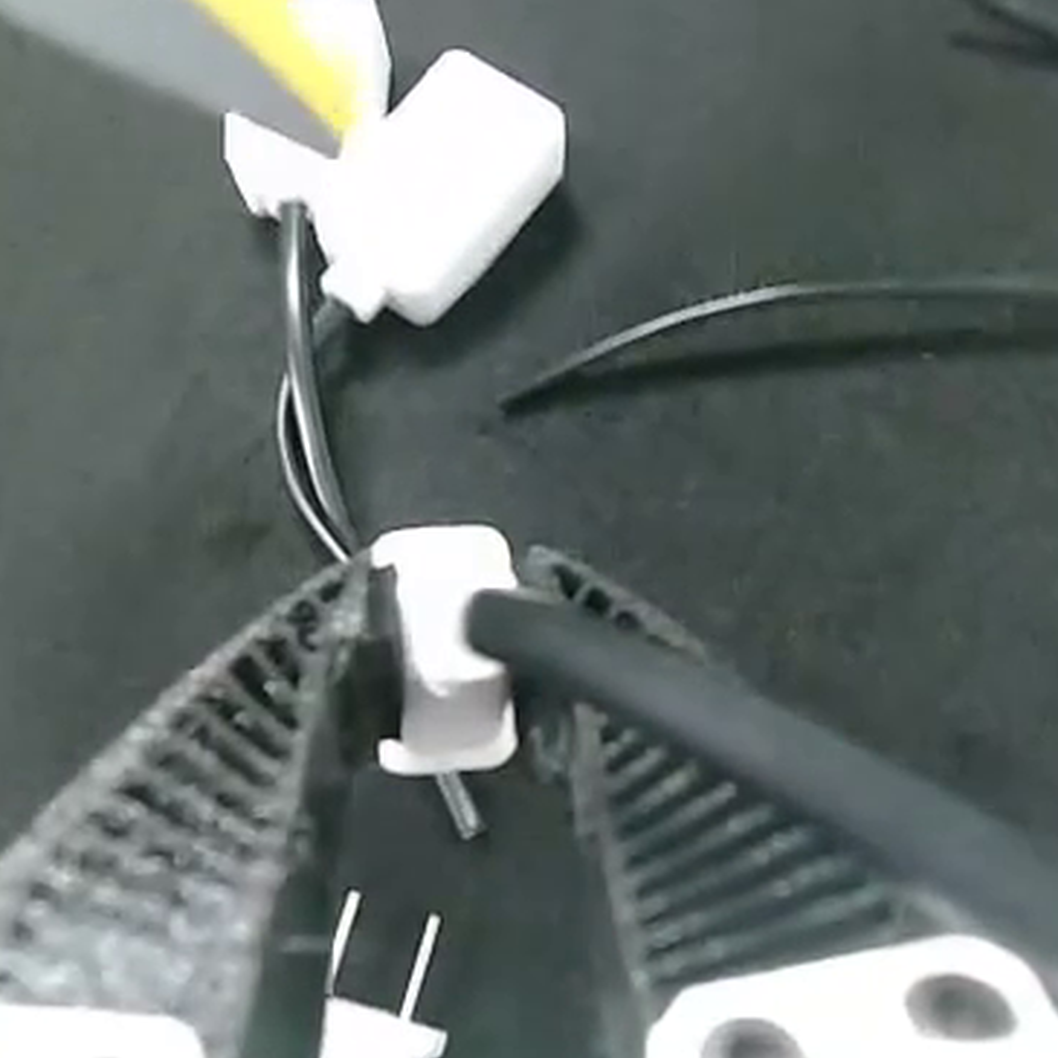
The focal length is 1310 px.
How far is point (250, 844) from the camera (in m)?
0.091
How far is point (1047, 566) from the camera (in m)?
0.221
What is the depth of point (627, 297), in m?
0.258
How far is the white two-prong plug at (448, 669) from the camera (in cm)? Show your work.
Real span: about 2.5 cm
Opposite edges: (440, 525), (454, 771)
Apparent span = sqrt((454 - 440)^2 + (771 - 525)^2) = 246 px
Depth = focal length * real span / apparent span = 1310 * 2.5 / 246 = 13.3 cm
